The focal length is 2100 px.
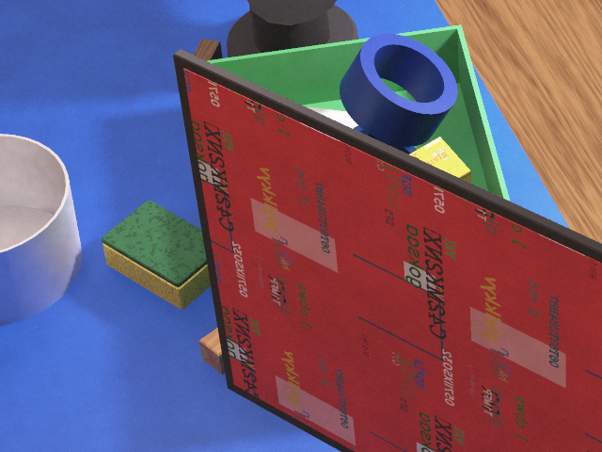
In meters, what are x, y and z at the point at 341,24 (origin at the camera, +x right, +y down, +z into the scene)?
(0.043, -0.211, 2.203)

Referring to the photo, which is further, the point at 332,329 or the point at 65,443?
the point at 65,443

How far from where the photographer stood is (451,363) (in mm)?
1503

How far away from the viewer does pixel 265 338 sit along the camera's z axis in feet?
5.422

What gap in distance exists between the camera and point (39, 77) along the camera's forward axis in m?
2.238

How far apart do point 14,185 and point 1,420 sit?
0.280m

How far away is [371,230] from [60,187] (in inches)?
24.86

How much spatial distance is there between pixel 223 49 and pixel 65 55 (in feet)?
0.564

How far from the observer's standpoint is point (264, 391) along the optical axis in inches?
67.15

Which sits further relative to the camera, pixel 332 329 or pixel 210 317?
pixel 210 317

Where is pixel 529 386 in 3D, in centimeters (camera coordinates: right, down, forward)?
(15.9, 11.2, 145.8)

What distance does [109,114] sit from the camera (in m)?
2.186

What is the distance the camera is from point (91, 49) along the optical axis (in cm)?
226.5

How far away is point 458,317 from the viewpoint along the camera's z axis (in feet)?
4.797

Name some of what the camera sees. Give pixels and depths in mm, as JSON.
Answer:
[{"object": "sponge", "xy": [159, 253], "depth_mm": 1978}]

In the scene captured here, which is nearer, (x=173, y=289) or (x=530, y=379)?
(x=530, y=379)

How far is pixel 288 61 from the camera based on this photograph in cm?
212.4

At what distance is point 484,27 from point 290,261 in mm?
2207
